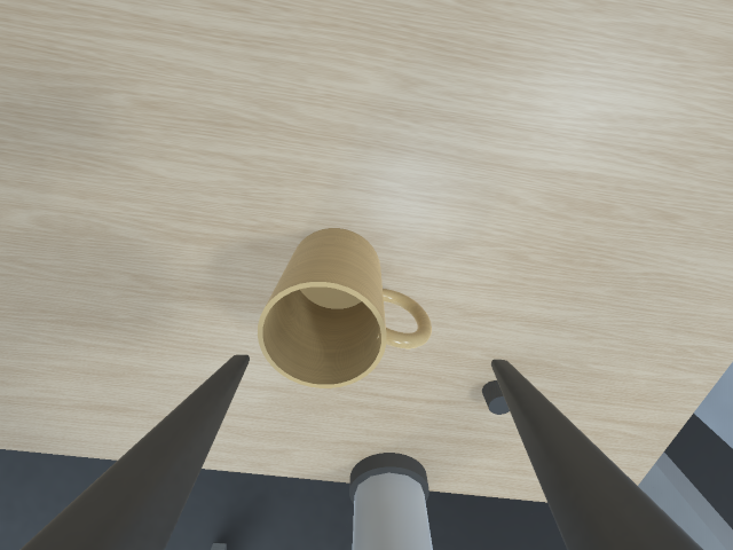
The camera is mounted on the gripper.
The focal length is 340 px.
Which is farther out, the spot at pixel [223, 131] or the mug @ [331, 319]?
Between the mug @ [331, 319] and the spot at pixel [223, 131], the one that lies farther from the camera is the mug @ [331, 319].
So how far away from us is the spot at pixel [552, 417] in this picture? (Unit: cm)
Seen from the camera, the spot at pixel [552, 417] lies at a depth of 11.2 cm.
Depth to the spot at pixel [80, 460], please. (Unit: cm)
Relative to the camera, the spot at pixel [80, 460] sits at a depth of 158.4 cm.
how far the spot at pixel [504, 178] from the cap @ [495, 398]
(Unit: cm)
distance from the spot at pixel [504, 178] to the cap @ [495, 398] is roughly 19.8 cm
